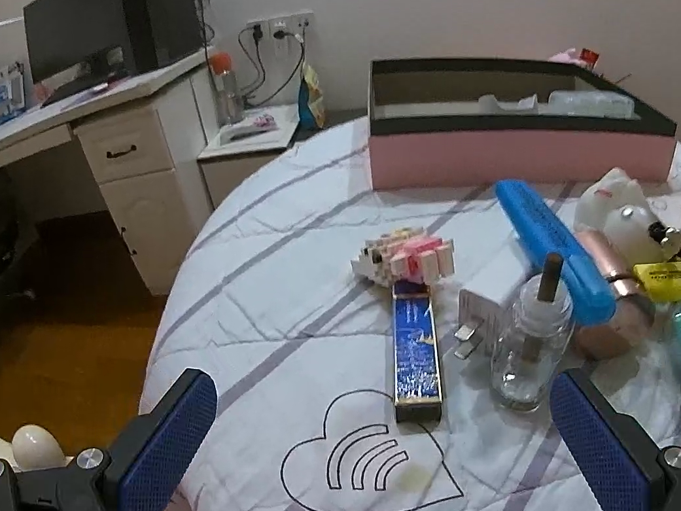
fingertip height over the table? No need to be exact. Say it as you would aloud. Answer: four centimetres
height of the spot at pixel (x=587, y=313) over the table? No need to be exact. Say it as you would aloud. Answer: four centimetres
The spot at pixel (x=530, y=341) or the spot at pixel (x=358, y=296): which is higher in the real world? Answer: the spot at pixel (x=530, y=341)
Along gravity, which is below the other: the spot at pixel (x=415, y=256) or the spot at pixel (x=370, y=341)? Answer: the spot at pixel (x=370, y=341)
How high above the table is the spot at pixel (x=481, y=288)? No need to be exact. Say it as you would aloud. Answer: three centimetres
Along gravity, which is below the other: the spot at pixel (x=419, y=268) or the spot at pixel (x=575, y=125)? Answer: the spot at pixel (x=419, y=268)
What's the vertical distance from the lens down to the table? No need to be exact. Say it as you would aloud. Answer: fifteen centimetres
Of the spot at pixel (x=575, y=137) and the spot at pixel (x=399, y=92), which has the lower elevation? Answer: the spot at pixel (x=399, y=92)
